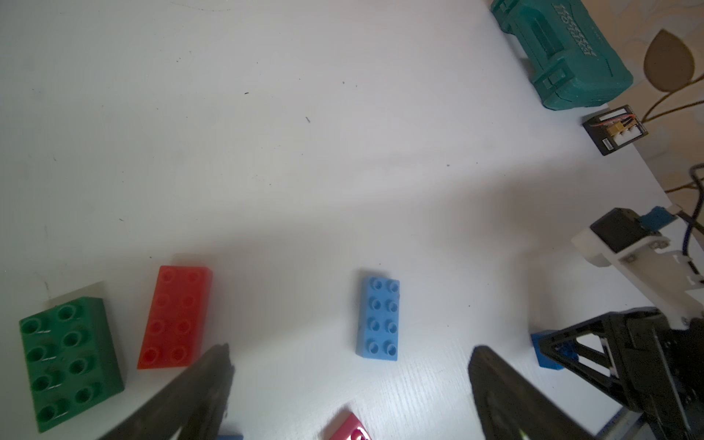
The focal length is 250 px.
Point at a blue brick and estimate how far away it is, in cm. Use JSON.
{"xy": [377, 333], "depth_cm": 20.9}
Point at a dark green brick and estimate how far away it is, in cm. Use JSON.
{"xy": [67, 341], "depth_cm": 15.4}
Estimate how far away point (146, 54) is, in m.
0.25
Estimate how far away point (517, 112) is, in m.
0.40
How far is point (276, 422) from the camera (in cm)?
18.6
